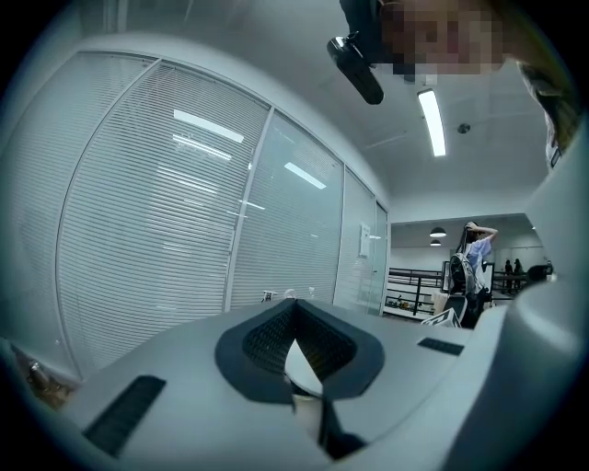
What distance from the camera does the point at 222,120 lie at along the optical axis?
0.709 meters

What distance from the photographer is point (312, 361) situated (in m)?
0.071

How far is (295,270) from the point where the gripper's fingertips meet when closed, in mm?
981

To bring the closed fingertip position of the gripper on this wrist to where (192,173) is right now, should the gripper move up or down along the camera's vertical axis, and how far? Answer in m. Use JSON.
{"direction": "up", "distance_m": 0.387}

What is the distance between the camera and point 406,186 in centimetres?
271.4

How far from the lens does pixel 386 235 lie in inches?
105.39

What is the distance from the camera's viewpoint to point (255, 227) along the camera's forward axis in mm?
872

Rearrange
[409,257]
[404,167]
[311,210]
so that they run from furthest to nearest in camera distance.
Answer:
[409,257] > [404,167] > [311,210]

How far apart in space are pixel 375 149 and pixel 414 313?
3.527 meters

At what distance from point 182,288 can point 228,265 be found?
28.6 cm

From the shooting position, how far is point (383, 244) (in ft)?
8.117

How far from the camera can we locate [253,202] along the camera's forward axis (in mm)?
868

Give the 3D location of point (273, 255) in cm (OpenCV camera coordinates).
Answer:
(-14.6, 15.1, 94.7)

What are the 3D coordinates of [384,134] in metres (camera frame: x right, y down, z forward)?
(1.710, -1.897, 2.047)

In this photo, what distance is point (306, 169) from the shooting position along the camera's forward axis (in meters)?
1.178

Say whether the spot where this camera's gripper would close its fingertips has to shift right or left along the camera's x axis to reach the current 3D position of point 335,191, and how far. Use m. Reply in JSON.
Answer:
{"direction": "right", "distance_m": 0.435}

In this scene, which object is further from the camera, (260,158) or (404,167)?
(404,167)

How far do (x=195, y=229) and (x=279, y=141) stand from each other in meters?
0.912

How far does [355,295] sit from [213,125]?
7.371 ft

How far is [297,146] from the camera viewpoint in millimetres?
1132

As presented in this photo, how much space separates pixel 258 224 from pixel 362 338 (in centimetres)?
88.5

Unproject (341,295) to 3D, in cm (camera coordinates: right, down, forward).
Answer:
(53.3, 70.8, 145.0)

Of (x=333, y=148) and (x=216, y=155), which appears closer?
(x=216, y=155)

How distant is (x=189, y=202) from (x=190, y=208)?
32 millimetres

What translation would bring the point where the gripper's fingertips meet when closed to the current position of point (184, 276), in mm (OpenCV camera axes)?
(-588, 173, 490)

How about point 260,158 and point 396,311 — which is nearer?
point 260,158

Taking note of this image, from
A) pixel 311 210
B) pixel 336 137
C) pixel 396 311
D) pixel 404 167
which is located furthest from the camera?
pixel 404 167
